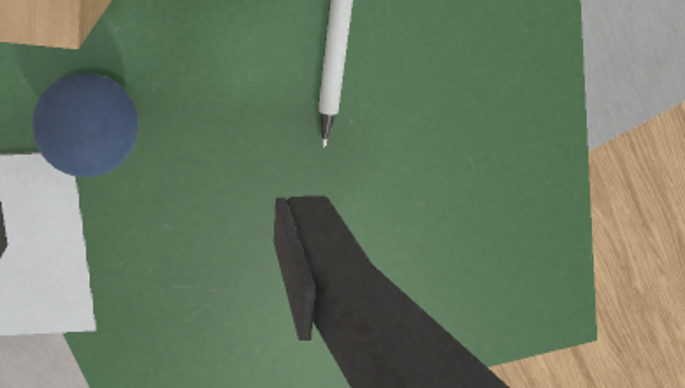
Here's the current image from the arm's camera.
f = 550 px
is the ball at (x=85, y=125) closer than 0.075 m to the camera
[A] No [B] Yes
A
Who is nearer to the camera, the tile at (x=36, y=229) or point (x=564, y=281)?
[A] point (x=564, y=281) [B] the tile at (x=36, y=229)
B
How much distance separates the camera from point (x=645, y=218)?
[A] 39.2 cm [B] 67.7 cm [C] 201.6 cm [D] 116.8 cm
D
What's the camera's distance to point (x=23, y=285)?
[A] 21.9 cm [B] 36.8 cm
A
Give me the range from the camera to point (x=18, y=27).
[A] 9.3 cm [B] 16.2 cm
A
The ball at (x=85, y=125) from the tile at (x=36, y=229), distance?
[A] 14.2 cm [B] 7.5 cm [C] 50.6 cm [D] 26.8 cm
B
